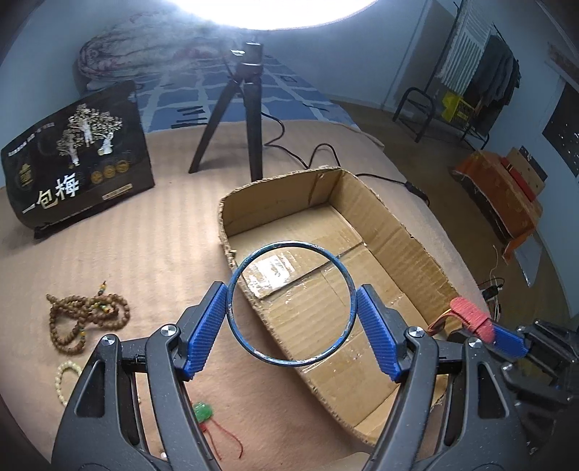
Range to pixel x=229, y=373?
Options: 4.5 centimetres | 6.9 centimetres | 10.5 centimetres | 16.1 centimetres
16.1 centimetres
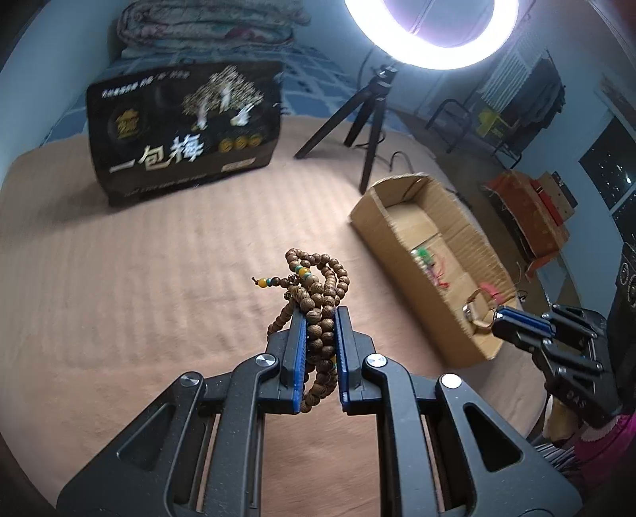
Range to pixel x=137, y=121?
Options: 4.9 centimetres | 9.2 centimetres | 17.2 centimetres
17.2 centimetres
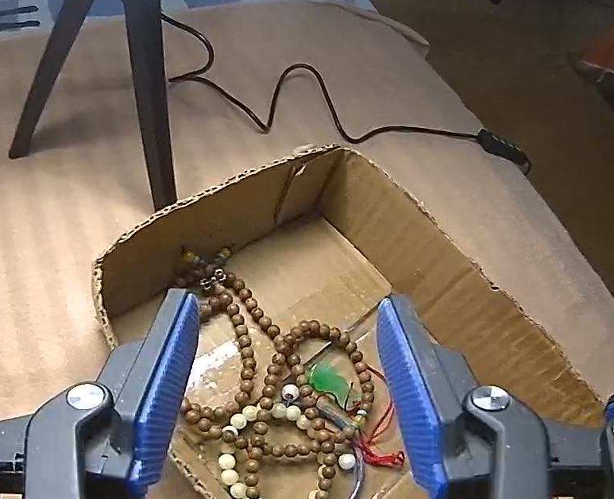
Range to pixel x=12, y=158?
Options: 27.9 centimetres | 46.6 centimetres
27.9 centimetres
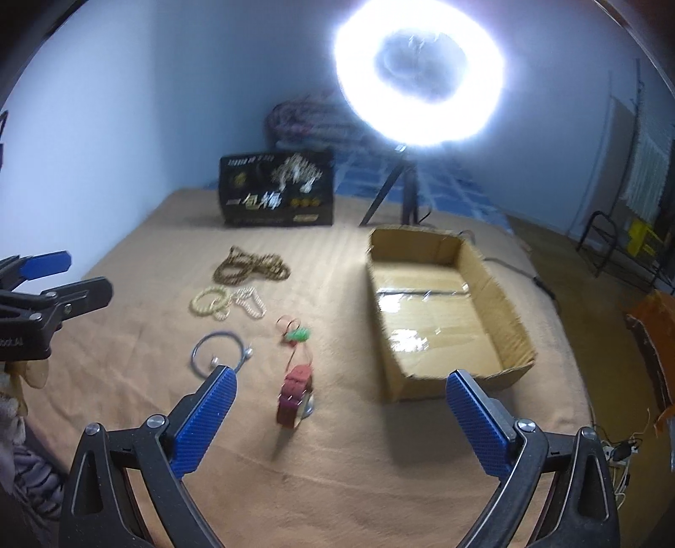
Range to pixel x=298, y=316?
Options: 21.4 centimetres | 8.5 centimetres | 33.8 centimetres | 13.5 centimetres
33.8 centimetres
